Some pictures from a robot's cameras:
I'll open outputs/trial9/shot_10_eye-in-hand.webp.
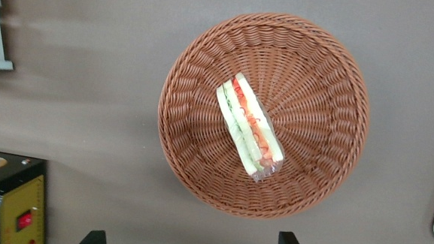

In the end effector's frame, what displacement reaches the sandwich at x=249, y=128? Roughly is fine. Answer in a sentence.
The sandwich at x=249, y=128 is 55 mm to the right, 34 mm up and 217 mm forward.
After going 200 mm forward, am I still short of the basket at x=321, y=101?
Yes
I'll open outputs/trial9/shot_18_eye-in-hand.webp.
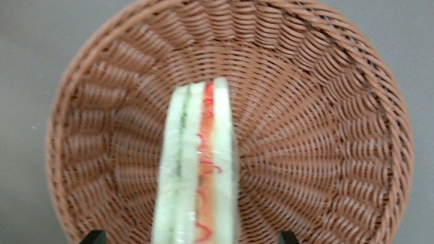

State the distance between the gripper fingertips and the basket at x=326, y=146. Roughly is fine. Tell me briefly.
About 157 mm.
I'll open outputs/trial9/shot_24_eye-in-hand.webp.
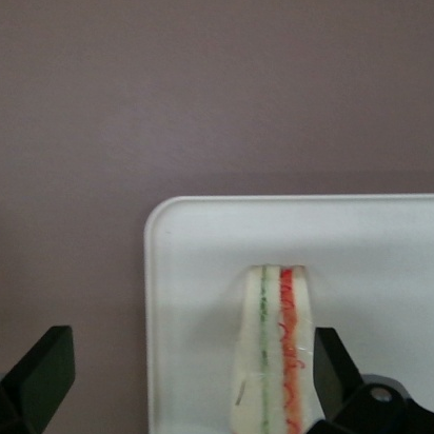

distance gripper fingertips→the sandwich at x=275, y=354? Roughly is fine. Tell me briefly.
159 mm.
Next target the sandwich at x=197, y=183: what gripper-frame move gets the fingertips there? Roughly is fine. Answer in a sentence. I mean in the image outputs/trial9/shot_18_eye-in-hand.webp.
Shift 0 mm to the right, 21 mm up and 29 mm forward.
